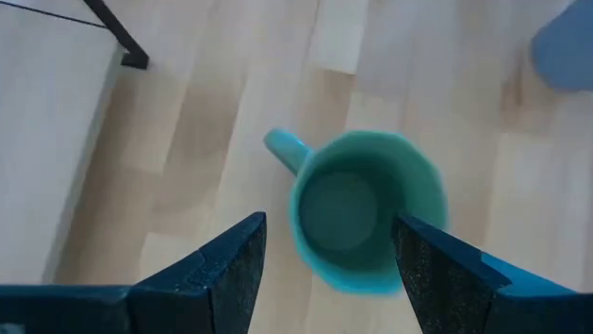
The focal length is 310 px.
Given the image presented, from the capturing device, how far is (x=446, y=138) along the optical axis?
27.1 centimetres

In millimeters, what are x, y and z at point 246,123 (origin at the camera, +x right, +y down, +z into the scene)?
(-42, -37, 261)

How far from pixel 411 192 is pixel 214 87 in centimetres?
18.1

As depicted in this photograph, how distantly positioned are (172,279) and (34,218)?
20.2 cm

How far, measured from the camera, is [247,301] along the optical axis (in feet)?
0.272

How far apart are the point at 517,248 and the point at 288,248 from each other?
0.655 ft

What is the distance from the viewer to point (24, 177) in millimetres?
201

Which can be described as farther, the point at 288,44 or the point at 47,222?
the point at 288,44

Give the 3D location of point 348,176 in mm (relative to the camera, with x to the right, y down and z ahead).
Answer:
(43, 8, 255)

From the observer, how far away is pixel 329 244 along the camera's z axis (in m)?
0.247

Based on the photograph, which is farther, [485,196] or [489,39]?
[489,39]

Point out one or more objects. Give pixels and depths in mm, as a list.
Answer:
- handle (283, 149): 183 mm

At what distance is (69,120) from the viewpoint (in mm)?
208

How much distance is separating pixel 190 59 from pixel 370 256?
8.61 inches

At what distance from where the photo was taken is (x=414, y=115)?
27.2cm

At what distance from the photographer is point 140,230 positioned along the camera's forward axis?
0.243 meters

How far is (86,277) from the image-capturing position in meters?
0.235

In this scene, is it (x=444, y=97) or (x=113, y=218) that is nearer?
(x=113, y=218)
